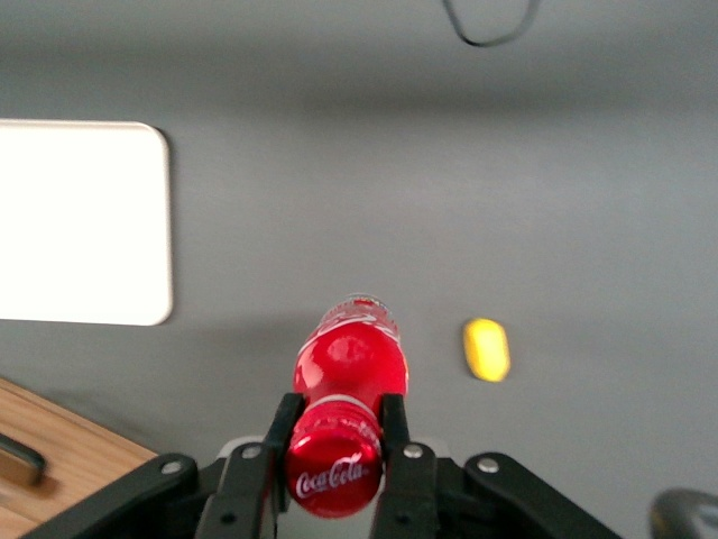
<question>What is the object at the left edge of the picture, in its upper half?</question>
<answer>A white rectangular panel with rounded corners, resembling a tray or board</answer>
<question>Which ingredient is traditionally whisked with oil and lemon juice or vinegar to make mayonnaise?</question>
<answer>Egg yolk</answer>
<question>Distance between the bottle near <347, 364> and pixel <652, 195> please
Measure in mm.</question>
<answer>554 millimeters</answer>
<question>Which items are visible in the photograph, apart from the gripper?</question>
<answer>A red bottle, a white rectangular panel, a small yellow object, a wooden item with a black handle, and a cable</answer>
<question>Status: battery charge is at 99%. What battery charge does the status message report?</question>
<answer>99%</answer>
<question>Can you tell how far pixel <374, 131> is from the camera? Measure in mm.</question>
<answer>550 millimeters</answer>
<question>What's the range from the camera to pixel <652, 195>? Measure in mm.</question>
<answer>548 millimeters</answer>
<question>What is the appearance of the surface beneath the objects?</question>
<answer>A plain, smooth grey surface</answer>
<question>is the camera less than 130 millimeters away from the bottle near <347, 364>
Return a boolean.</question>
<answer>false</answer>
